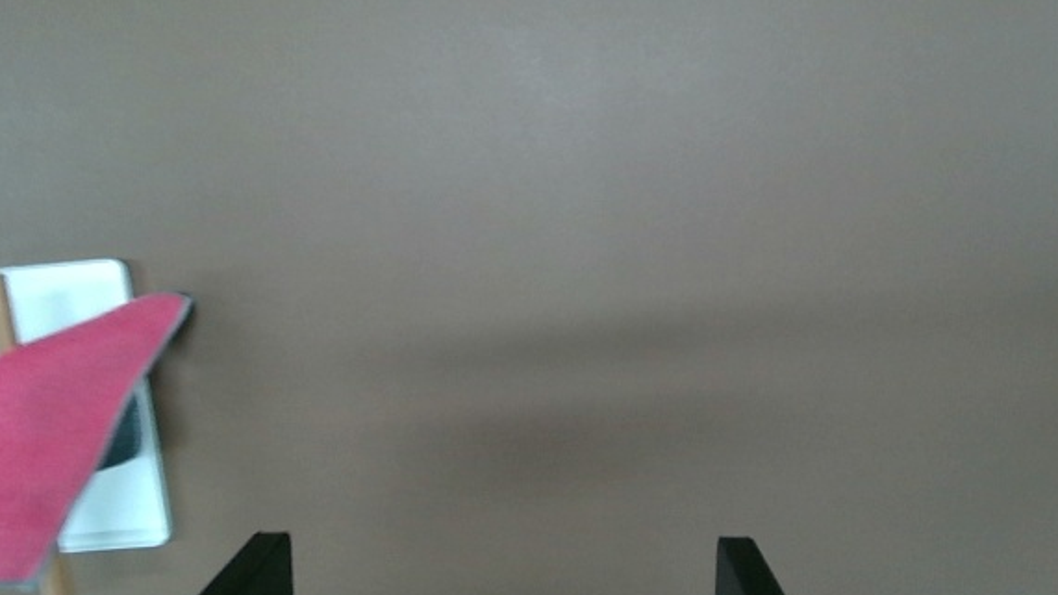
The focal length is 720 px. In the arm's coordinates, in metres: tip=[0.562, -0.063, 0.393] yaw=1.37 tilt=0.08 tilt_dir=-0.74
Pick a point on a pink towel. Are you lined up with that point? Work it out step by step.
Pink towel: pixel (39, 406)
Where the gripper would land: (562, 274)
Gap right in the image: about -0.341 m
Gap up in the image: about -0.064 m
Image right, in the arm's axes = (cos(yaw), sin(yaw)) = (cos(1.37), sin(1.37)) = (0.199, 0.980)
Image up, in the arm's axes = (-sin(yaw), cos(yaw)) = (-0.980, 0.199)
Move = gap right * image right + gap up * image up = -0.341 * (0.199, 0.980) + (-0.064) * (-0.980, 0.199) = (-0.005, -0.347) m
New position = tip + move = (0.562, -0.063) + (-0.005, -0.347) = (0.557, -0.410) m
Distance to move = sqrt((-0.005)^2 + (-0.347)^2) = 0.347 m
Lined up (within 0.02 m)? 0.347 >= 0.02, so no
